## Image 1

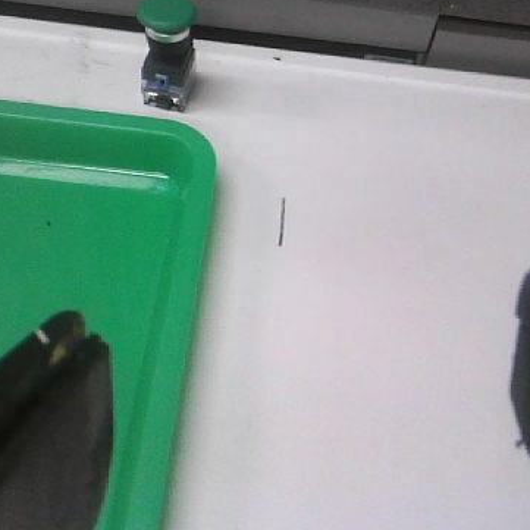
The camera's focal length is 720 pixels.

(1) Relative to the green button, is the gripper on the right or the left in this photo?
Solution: right
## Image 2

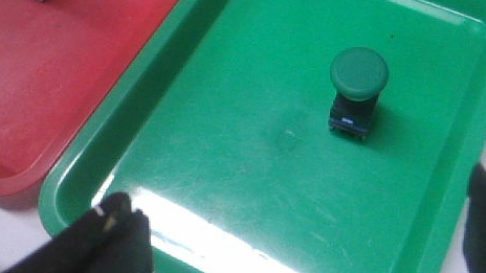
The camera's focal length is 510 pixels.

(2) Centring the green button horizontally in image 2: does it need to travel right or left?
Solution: left
